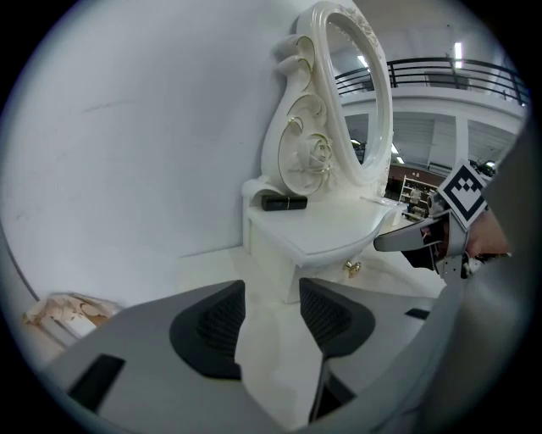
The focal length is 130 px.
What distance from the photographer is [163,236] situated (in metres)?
0.170

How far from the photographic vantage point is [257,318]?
121 mm

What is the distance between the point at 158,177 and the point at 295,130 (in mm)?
216

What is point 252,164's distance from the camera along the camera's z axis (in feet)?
0.686

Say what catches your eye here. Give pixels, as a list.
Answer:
- small gold knob (351, 269)

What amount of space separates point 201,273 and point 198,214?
0.094 metres

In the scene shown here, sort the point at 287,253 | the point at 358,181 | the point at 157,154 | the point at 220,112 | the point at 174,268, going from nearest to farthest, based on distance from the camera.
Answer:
the point at 287,253 → the point at 157,154 → the point at 220,112 → the point at 174,268 → the point at 358,181

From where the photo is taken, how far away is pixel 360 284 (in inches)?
6.83

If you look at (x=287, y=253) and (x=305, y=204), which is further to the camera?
(x=305, y=204)

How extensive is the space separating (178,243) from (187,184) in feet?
0.332

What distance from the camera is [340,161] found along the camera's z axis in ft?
0.852

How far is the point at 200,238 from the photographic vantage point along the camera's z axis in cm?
20.4

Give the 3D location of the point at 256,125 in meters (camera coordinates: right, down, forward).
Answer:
(-0.023, -0.150, 0.186)

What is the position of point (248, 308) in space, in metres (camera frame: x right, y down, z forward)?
(-0.026, 0.112, 0.131)

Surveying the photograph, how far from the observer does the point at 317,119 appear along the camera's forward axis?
192 mm

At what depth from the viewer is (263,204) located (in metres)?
0.182

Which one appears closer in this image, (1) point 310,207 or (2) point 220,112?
(2) point 220,112

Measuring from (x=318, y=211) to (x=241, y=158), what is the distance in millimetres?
154
